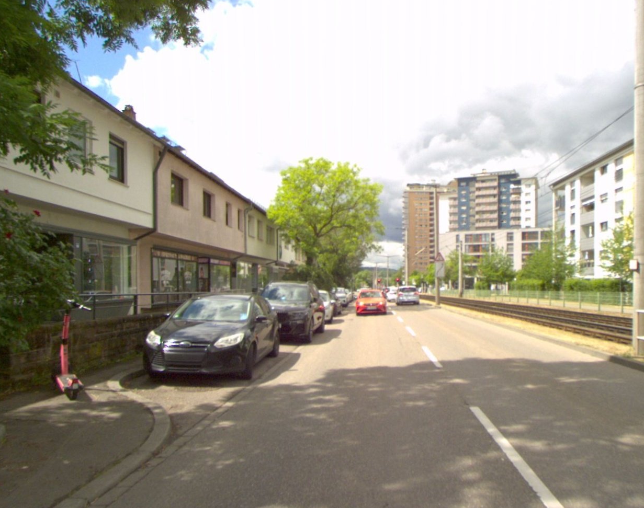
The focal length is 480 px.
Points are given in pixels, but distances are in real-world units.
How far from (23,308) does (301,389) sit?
443cm

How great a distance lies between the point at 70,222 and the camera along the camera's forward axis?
14526 mm

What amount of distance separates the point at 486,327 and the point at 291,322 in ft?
28.1

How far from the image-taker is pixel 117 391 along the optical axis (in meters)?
7.68

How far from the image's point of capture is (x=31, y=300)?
161 inches

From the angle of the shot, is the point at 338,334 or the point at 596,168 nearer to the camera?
the point at 338,334

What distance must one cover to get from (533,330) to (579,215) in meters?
39.4

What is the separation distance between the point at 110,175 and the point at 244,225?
13.5 m

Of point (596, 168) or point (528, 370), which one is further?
point (596, 168)

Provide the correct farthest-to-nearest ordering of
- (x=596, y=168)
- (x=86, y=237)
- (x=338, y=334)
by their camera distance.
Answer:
(x=596, y=168)
(x=338, y=334)
(x=86, y=237)

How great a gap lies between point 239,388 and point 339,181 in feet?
72.8

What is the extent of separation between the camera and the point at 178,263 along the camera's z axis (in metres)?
20.9

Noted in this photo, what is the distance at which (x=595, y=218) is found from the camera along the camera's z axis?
46.0 metres

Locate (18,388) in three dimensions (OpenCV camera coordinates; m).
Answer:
(-4.05, 1.85, 6.83)

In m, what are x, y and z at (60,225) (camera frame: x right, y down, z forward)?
(-7.05, -0.71, 14.08)

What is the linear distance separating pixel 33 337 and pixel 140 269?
14.5 meters

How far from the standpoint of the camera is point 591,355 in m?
9.61

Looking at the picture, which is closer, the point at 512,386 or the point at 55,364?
the point at 55,364

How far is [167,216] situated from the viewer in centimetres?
1846

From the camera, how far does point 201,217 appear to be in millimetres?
22038

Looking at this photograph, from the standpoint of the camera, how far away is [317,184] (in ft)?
121

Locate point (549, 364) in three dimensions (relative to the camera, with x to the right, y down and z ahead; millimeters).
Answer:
(4737, 2292, 9245)

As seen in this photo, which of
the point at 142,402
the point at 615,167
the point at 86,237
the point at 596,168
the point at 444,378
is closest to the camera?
the point at 142,402
